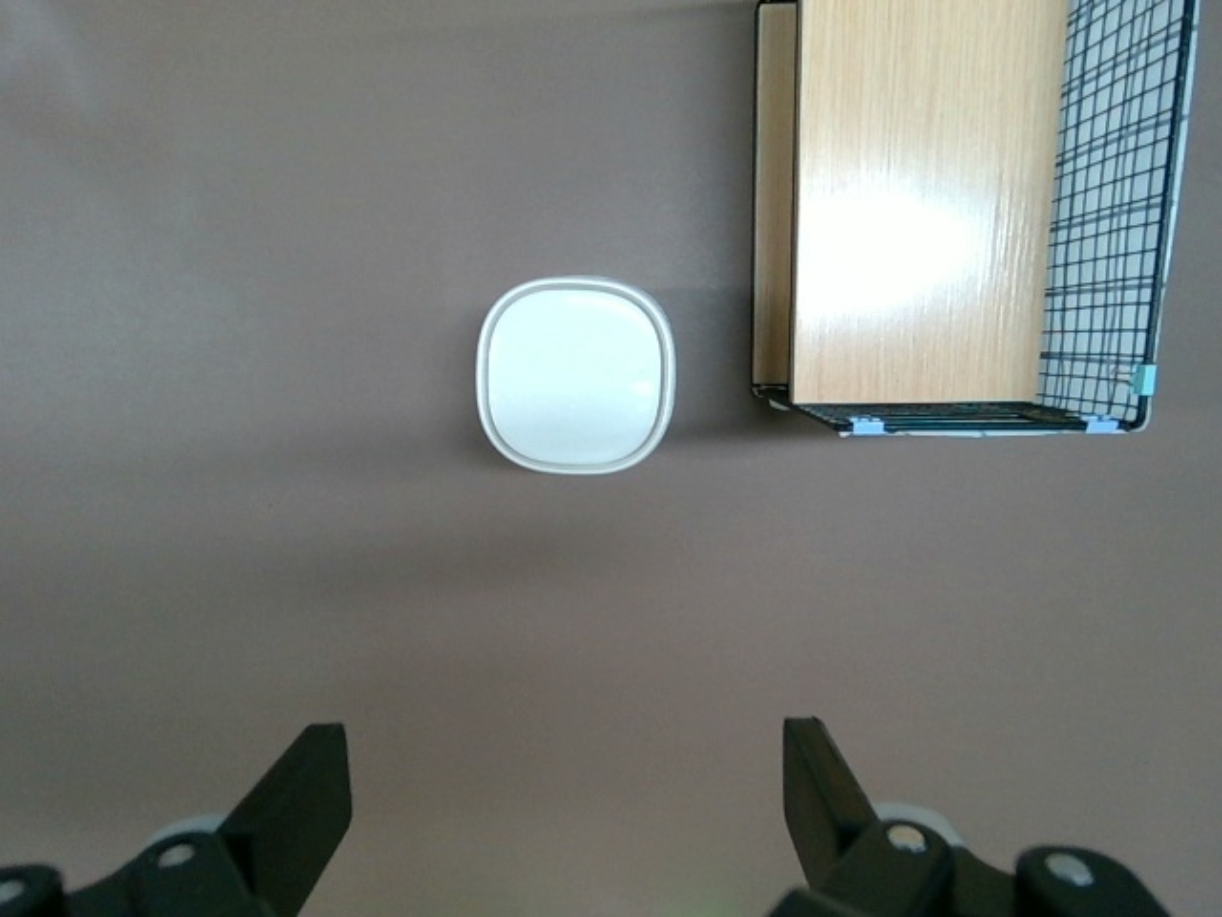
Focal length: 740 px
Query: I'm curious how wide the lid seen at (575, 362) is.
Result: I'd say 13.0 cm.
